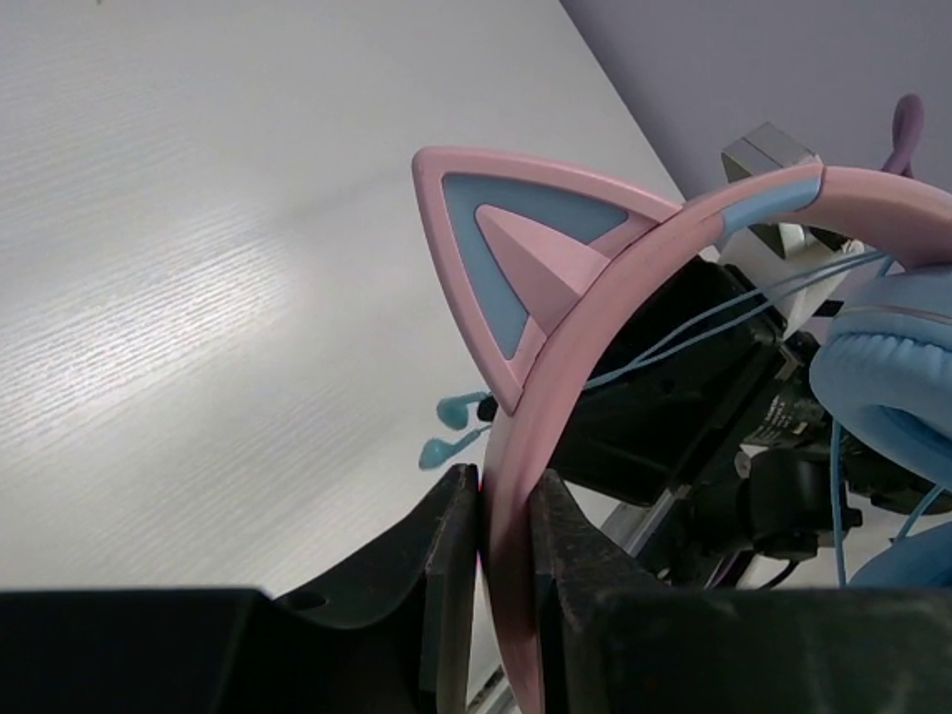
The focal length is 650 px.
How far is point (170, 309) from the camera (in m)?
0.389
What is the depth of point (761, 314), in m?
0.258
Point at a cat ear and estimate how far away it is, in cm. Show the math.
Position in the image: (522, 274)
Opposite edges: (414, 162), (580, 298)
Size in pixels = sqrt((580 - 414)**2 + (298 - 162)**2) = 215 px
Real size ~ 4.1 cm
Depth = focal length * real size / size in pixels = 650 * 4.1 / 215 = 12.4 cm
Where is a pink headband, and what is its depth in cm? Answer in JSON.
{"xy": [658, 249], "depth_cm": 12.8}
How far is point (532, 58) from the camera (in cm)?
64.9
